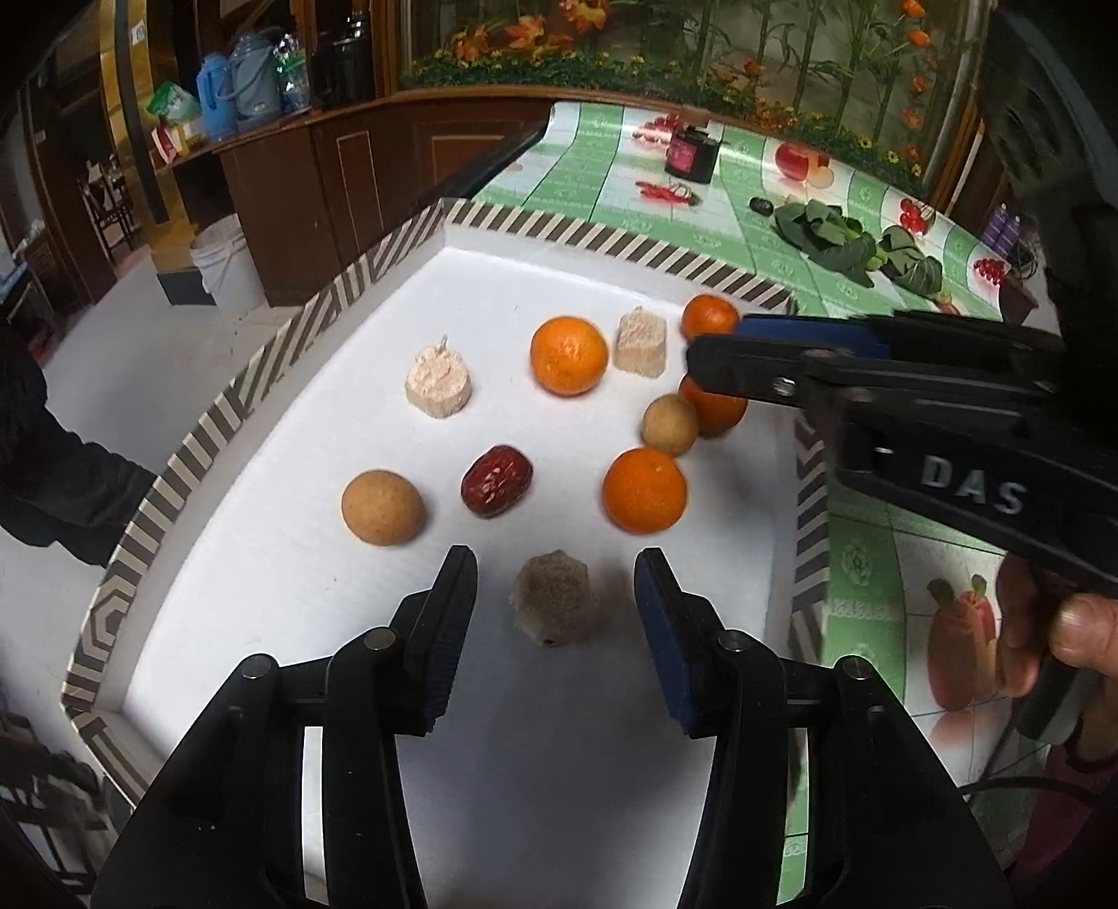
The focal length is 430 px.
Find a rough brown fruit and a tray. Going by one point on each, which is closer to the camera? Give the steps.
Rough brown fruit: pixel (551, 605), depth ≈ 12.3 cm
Tray: pixel (265, 377), depth ≈ 14.9 cm
Comparison: 12.3 < 14.9
Answer: rough brown fruit
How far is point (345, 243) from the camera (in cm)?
119.9
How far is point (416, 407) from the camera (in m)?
0.180
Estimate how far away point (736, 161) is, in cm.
43.8
